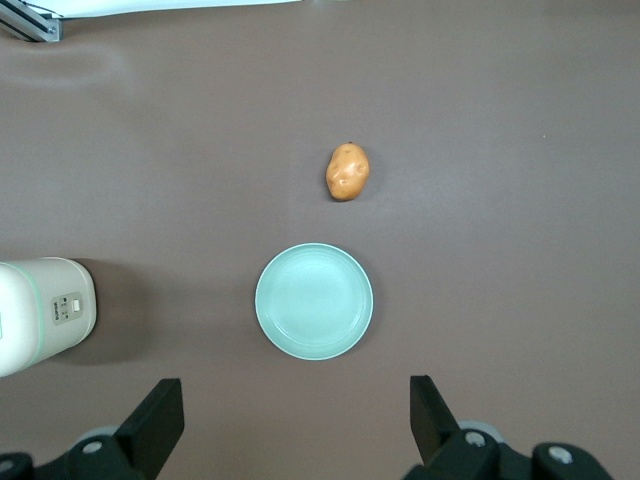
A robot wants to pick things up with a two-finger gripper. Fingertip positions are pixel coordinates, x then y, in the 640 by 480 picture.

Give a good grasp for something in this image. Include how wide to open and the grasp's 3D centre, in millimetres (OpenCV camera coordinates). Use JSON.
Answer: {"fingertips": [[323, 163], [372, 183]], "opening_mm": 86, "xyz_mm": [39, -112, 642]}

